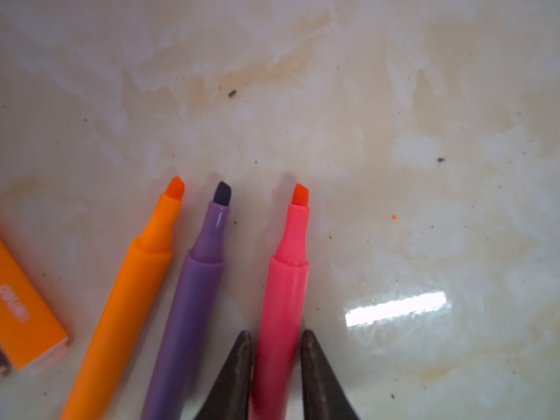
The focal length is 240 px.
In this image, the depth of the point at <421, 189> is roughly 0.092 metres.
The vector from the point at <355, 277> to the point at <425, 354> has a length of 0.043 metres.
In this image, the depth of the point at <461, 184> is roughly 0.092 metres.
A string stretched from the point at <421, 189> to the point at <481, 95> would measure 0.039 metres.
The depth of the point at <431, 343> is 0.098 metres.
